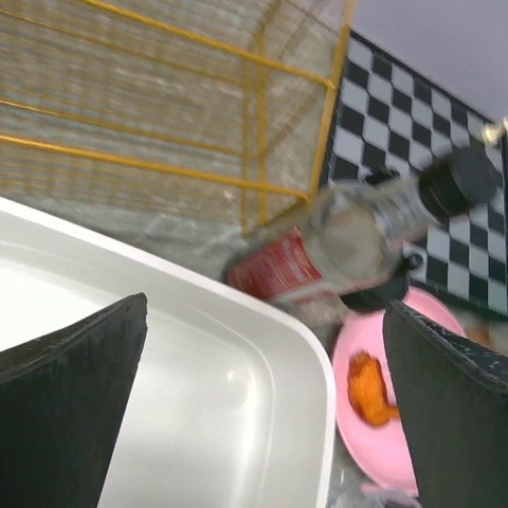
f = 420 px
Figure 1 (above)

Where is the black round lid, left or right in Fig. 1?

right

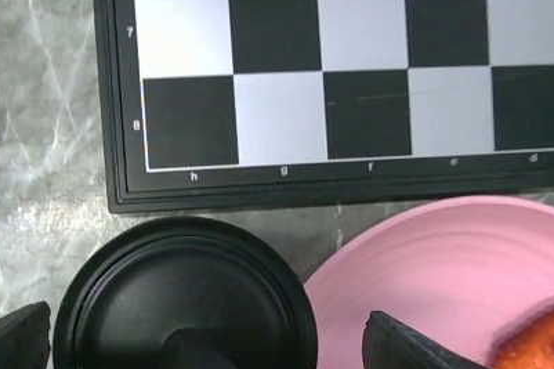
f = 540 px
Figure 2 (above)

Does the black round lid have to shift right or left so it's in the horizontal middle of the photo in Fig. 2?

right

